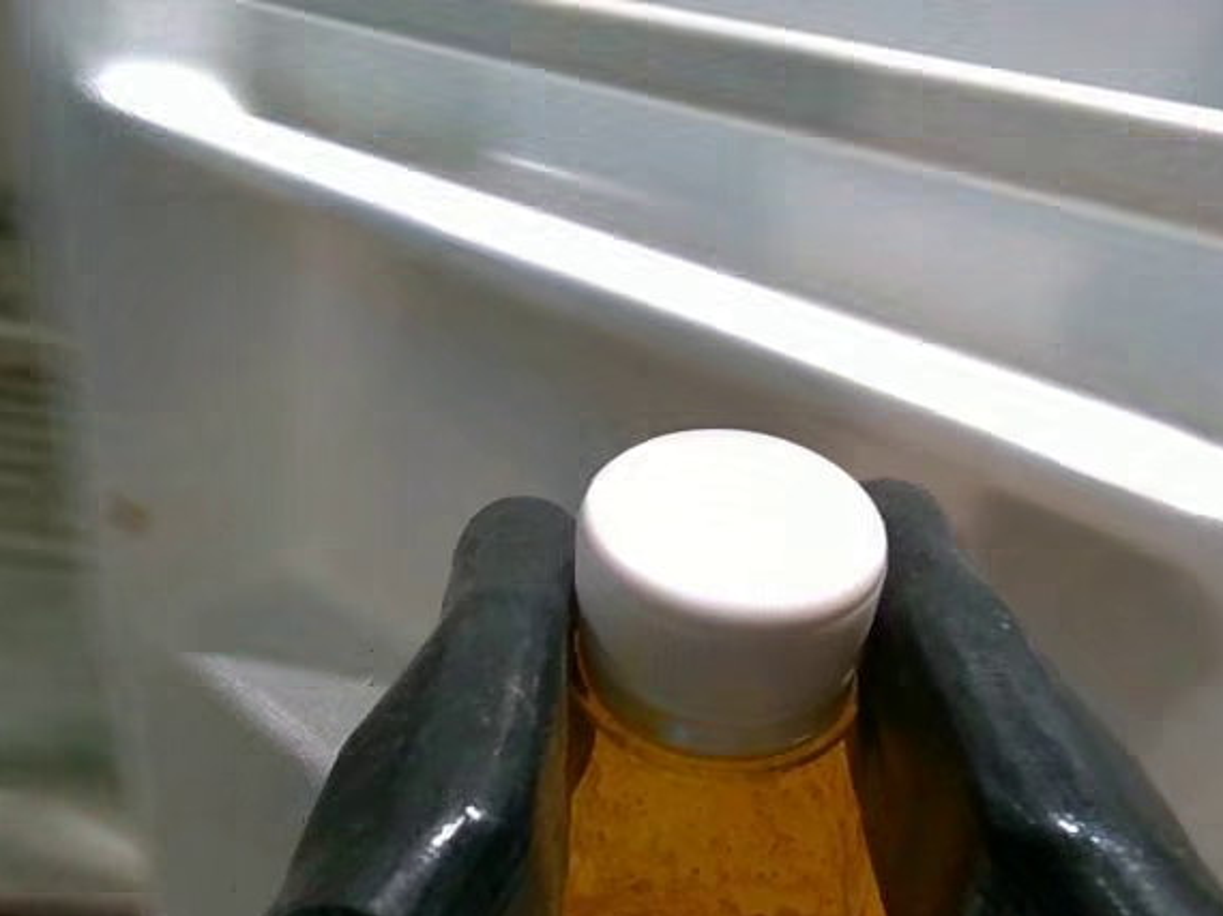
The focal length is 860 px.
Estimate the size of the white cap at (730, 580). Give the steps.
Physical size ≈ 3.2 cm
Endpoints: (730, 432), (730, 754)
Size in the image = 754 − 432 = 322 px
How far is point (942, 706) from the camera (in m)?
0.065
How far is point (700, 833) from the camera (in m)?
0.085
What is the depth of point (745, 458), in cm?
8.5
